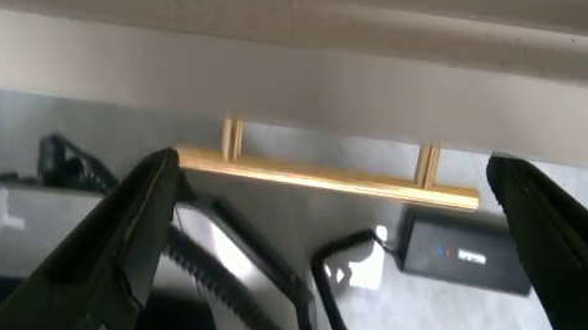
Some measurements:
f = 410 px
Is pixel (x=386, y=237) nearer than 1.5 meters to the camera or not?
yes
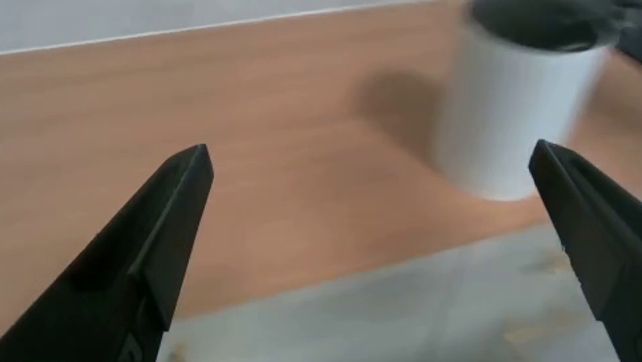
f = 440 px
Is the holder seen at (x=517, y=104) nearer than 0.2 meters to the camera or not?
no
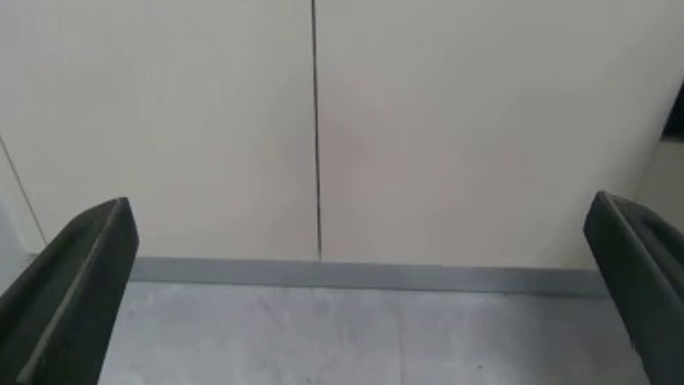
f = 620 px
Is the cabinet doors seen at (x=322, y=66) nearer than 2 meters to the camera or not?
yes
